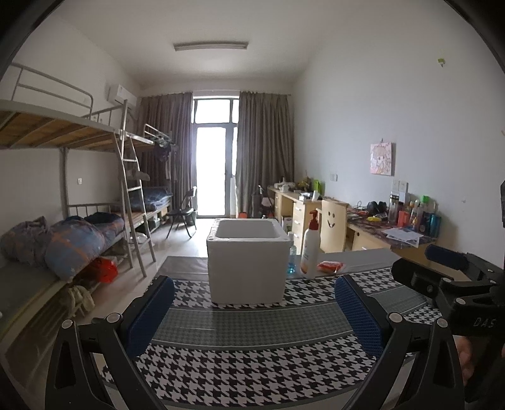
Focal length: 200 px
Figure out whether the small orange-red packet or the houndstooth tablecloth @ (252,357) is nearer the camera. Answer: houndstooth tablecloth
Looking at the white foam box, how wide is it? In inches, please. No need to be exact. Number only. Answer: 7
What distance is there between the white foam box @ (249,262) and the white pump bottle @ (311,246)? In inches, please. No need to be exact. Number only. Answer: 8
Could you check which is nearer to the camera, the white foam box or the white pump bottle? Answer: white foam box
